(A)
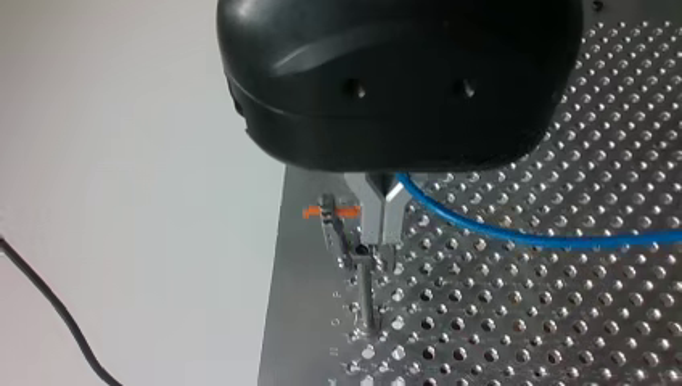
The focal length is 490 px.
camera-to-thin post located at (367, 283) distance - 10.4in.
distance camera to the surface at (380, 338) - 13.2in.
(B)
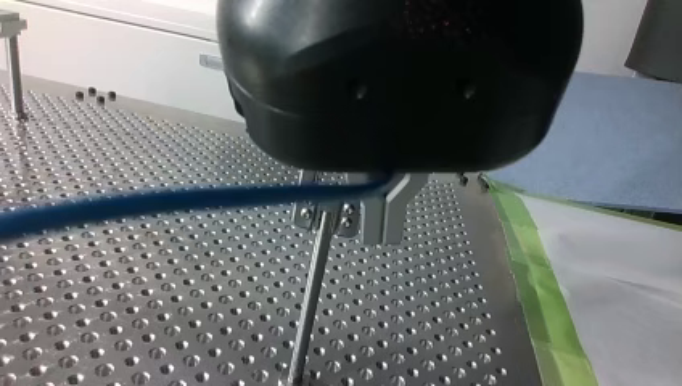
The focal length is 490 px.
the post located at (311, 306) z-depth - 10.0in.
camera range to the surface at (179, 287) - 13.3in.
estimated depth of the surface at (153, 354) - 11.1in.
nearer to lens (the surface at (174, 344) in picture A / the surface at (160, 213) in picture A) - The surface at (174, 344) in picture A.
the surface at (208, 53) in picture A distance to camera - 19.7in.
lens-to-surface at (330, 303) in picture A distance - 13.6in.
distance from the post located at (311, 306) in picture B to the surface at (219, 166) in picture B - 12.8in.
